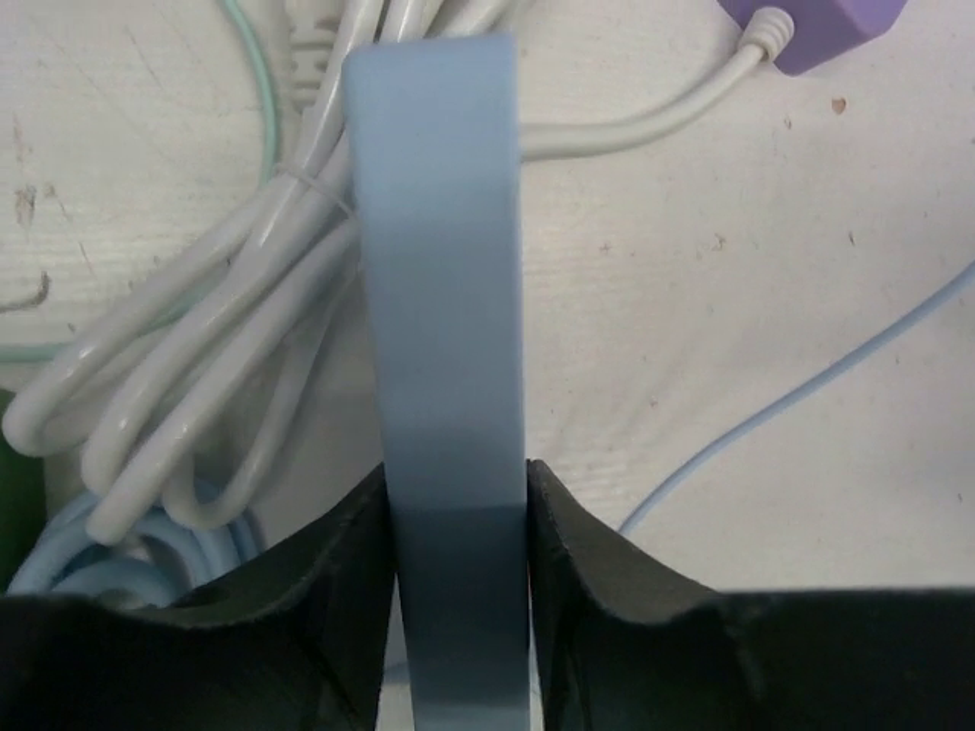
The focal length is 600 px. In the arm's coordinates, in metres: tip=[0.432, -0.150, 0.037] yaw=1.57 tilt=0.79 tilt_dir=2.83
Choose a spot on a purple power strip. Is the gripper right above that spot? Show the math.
Purple power strip: pixel (831, 26)
Going straight down, the gripper lands at: (464, 468)
Error right in the image ≈ 0.115 m
Error up in the image ≈ 0.124 m
Image right, in the arm's axes = (cos(yaw), sin(yaw)) = (cos(1.57), sin(1.57)) = (0.001, 1.000)
Image up, in the arm's axes = (-sin(yaw), cos(yaw)) = (-1.000, 0.001)
Move = error right × image right + error up × image up = 0.115 × (0.001, 1.000) + 0.124 × (-1.000, 0.001) = (-0.124, 0.115) m
Goal = tip + move = (0.432, -0.150) + (-0.124, 0.115) = (0.308, -0.035) m
Length of the move = √((-0.124)² + 0.115²) = 0.169 m
Lined up (within 0.02 m)? 0.169 ≥ 0.02, so no
